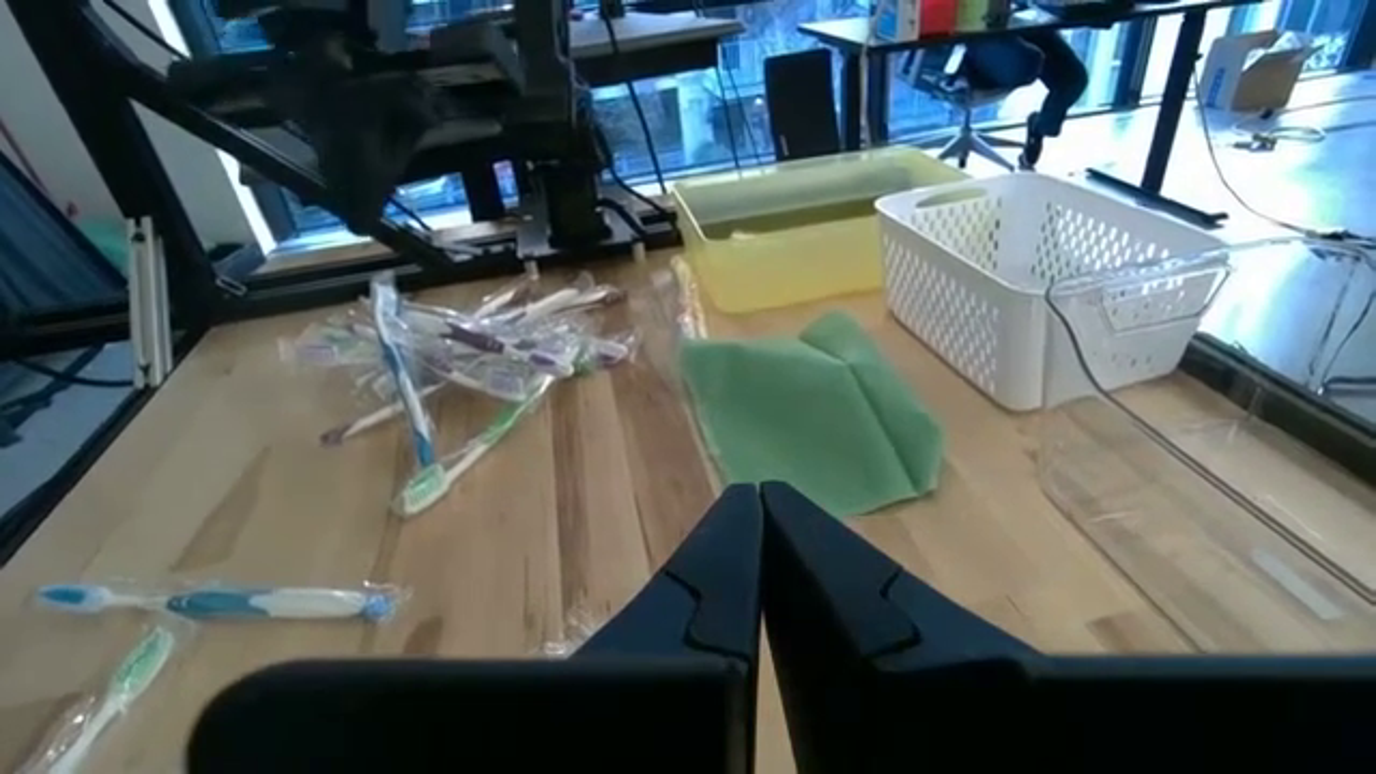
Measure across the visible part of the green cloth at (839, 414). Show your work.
Actual size ≈ 12.6 cm
Edges: (706, 440), (917, 400)
Apparent size = √((917 − 706)² + (440 − 400)²) = 215 px
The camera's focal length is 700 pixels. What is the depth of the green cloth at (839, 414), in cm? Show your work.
Depth = focal length × actual size / apparent size = 700 × 12.6 / 215 = 41.0 cm
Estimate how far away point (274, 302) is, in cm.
65.5
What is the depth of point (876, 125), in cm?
317.0
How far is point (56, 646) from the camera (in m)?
0.336
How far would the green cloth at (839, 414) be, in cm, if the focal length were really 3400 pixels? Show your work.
Depth = focal length × actual size / apparent size = 3400 × 12.6 / 215 = 199.3 cm
